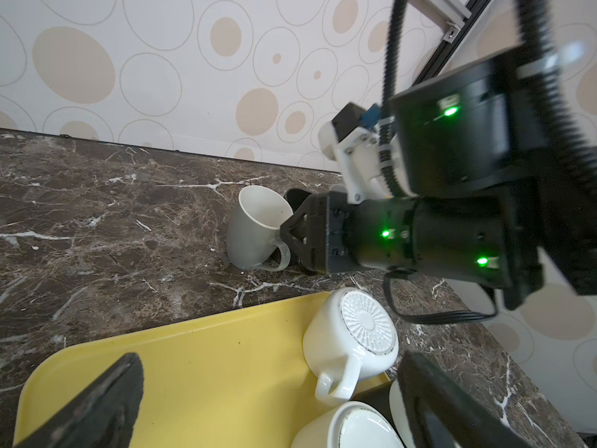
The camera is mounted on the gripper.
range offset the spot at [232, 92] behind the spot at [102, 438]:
46.1 cm
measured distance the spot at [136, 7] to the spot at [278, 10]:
23.9 cm
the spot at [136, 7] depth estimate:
37.1 cm
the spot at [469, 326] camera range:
57.2 cm
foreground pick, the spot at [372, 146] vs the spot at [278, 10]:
The spot at [372, 146]
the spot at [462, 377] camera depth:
45.9 cm
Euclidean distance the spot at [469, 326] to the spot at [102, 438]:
65.8 cm
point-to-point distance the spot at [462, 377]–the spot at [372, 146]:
42.1 cm
